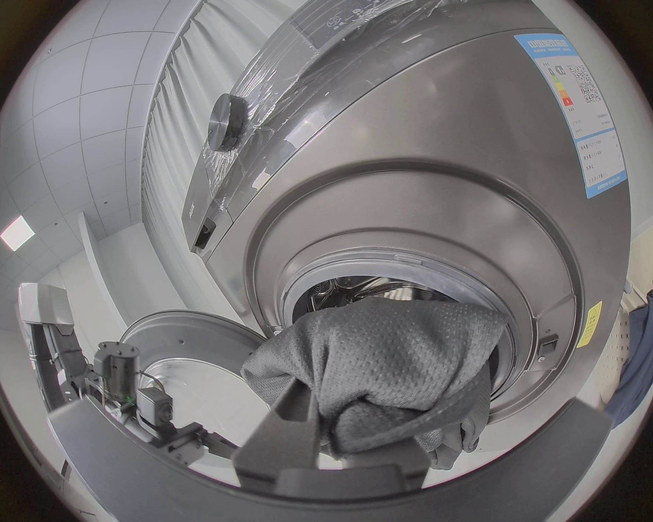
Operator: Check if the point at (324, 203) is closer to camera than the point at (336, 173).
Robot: nope
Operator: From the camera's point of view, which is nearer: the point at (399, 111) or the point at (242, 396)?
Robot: the point at (399, 111)
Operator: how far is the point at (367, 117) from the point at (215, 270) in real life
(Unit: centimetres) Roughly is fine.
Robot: about 34 centimetres
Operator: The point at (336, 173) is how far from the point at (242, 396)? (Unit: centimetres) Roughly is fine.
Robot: about 40 centimetres
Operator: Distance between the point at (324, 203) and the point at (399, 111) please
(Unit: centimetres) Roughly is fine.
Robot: about 9 centimetres
